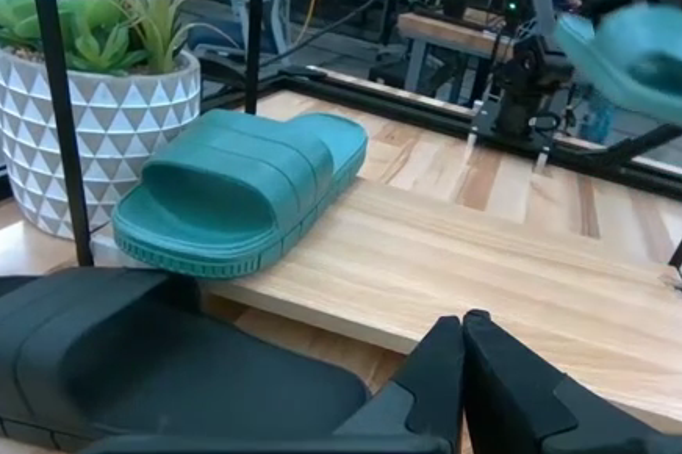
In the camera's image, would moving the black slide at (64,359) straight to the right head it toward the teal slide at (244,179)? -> Yes
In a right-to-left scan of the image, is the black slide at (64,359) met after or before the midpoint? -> After
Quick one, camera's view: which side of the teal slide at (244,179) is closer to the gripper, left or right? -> Right
